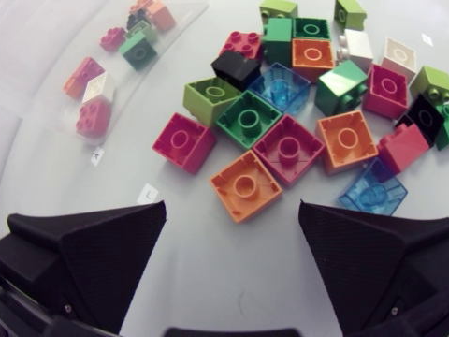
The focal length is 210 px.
- To grasp the pink brick at (185, 141), what opening width is needed, in centimetres? Reply in plain English.
- The width of the pink brick at (185, 141) is 3.7 centimeters.
- Can you see whether the pink brick at (185, 141) or the orange brick at (343, 129) is farther from the camera? Reply in plain English.
- Ranking the pink brick at (185, 141) and the orange brick at (343, 129) by depth, the farther comes out as the pink brick.
